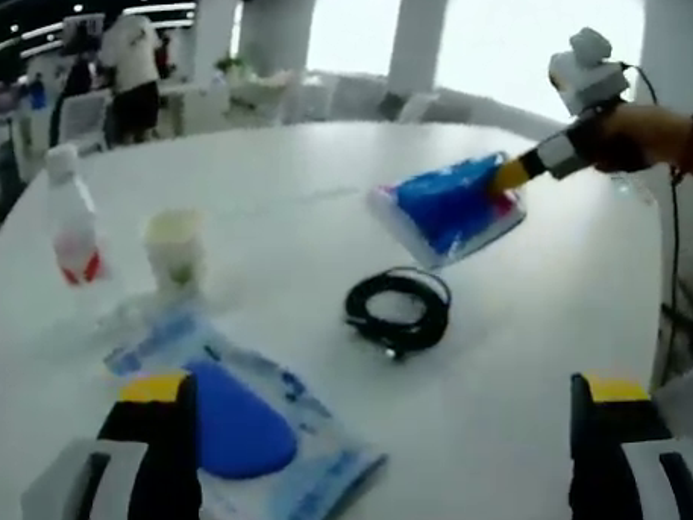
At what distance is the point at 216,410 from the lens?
19.9 cm

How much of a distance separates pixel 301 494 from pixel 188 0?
674.4 centimetres

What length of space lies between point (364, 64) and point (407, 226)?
363.2 centimetres

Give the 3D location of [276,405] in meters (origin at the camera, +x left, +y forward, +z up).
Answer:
(0.053, 0.217, -0.107)

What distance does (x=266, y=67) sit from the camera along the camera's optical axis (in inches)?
185.25

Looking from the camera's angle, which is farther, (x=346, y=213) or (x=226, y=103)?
(x=226, y=103)

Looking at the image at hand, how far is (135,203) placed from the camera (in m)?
0.469

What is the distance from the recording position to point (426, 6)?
225.6 centimetres

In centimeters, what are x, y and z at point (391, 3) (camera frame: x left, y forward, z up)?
(-40.0, 258.5, 269.2)

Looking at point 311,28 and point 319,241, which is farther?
point 311,28

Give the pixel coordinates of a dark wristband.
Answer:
[690,144]

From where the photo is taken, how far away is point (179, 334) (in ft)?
0.808

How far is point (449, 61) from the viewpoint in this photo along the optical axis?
2.362 meters

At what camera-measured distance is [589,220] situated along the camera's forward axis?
2.011 ft

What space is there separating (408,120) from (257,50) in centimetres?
505.8

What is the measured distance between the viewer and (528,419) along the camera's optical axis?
0.699ft

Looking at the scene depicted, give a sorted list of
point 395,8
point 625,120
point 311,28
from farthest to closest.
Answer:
point 311,28
point 395,8
point 625,120

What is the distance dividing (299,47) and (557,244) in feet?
15.456
